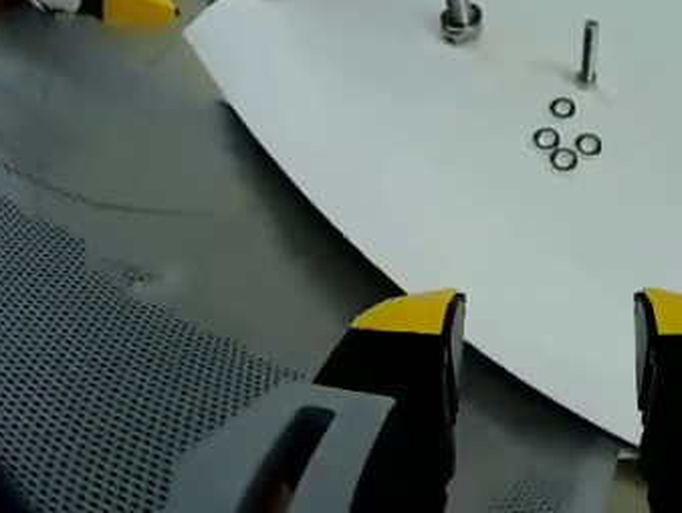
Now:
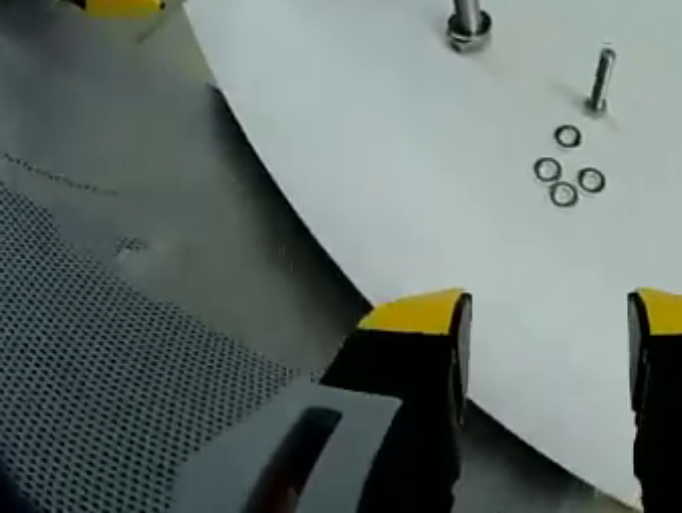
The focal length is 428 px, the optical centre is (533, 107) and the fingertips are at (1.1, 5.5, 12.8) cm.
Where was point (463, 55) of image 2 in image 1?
[456, 46]
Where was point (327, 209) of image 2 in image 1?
[341, 200]
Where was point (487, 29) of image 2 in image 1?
[478, 20]
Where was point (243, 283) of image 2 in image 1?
[263, 283]
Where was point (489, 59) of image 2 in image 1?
[482, 47]
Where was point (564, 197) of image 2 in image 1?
[564, 161]
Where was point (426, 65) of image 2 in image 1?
[420, 61]
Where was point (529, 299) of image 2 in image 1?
[536, 261]
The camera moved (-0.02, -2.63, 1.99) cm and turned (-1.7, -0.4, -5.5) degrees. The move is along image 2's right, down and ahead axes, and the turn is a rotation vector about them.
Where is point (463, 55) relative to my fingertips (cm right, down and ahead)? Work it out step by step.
Match in image 1: (456, 46)
Lens distortion: small
With the camera's turn undone = (456, 46) rotated by (1.7, 0.4, 5.5) degrees = (466, 26)
Disparity in y = 26 - 55 = -29 px
Pixels from centre = 26 - 107 = -81 px
Depth = (focal length * move down - pixels from centre * move ahead) / disparity = (428 * (-2.63) - (-81) * 1.99) / (-29) = (-1125.64 - (-161.19)) / (-29) = -964.45 / (-29) = 33.3 cm
Right of the camera = (x - centre x) * depth / focal length = (463 - 533) * 33.3 / 428 = -5.4 cm
Down from the camera = (y - centre y) * depth / focal length = (55 - 107) * 33.3 / 428 = -4.0 cm
Offset = (right, down, depth) - fingertips = (-5.4, -4.0, 33.3) - (1.1, 5.5, 12.8) = (-6.5, -9.5, 20.5) cm
If I closed now, would that point be between the fingertips? no
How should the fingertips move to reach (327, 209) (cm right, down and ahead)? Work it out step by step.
Match in image 1: (341, 200)
Lens distortion: too large to triangulate
Estimated depth ≈ 25.4 cm
Right of the camera ≈ -13.6 cm
Down from the camera ≈ 6.7 cm
Offset = (right, down, depth) - fingertips = (-13.6, 6.7, 25.4) - (1.1, 5.5, 12.8) = (-14.7, 1.2, 12.6) cm
If I closed now, would that point be between the fingertips? no
